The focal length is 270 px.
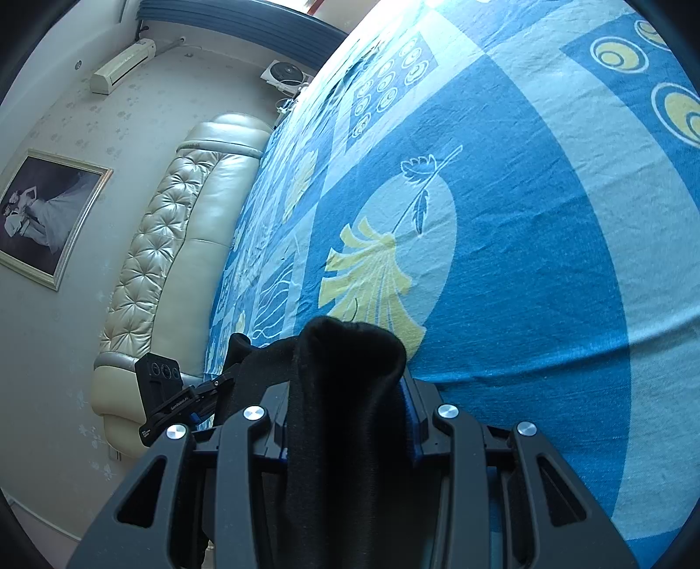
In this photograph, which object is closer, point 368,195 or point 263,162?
point 368,195

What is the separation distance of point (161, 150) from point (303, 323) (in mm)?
1909

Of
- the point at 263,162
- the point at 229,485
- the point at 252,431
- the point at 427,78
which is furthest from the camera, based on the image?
the point at 263,162

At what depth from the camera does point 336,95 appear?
378mm

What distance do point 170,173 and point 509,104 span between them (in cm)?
158.8

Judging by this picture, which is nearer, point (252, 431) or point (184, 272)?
point (252, 431)

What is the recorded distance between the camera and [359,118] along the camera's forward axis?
0.254m

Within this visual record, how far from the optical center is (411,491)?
0.230ft

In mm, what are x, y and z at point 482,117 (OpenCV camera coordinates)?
(66, -90, 103)

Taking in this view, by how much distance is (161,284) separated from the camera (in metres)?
0.940

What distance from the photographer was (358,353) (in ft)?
0.324

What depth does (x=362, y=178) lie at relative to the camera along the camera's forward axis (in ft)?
0.649

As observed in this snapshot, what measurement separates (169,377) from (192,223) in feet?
3.369

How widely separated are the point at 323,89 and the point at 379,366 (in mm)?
730

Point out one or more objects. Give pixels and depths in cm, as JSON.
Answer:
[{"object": "sheet", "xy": [547, 262], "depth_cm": 6.8}, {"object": "tufted cream headboard", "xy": [175, 245], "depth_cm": 101.4}, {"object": "pants", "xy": [350, 346], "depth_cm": 9.8}]

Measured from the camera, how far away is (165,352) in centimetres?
85.3

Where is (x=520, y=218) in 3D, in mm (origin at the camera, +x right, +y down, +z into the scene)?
(60, -27, 80)

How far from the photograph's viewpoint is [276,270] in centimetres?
34.1
